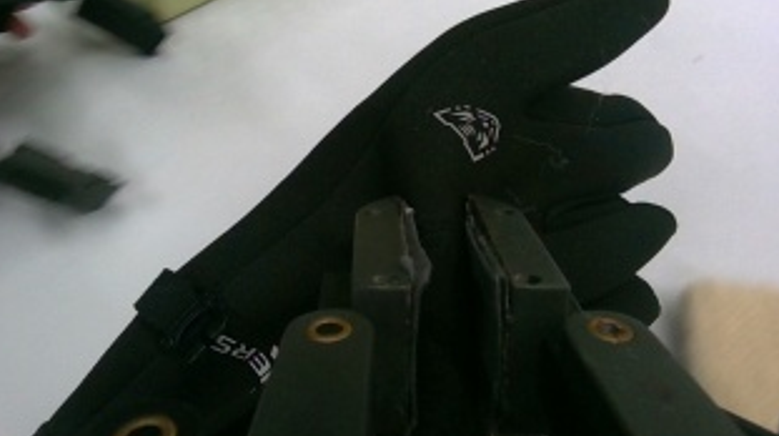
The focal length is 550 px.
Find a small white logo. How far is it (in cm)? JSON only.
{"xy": [474, 124], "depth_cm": 11.3}
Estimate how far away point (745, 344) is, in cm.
18.1
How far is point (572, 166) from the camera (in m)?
0.13
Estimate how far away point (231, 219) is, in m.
0.23
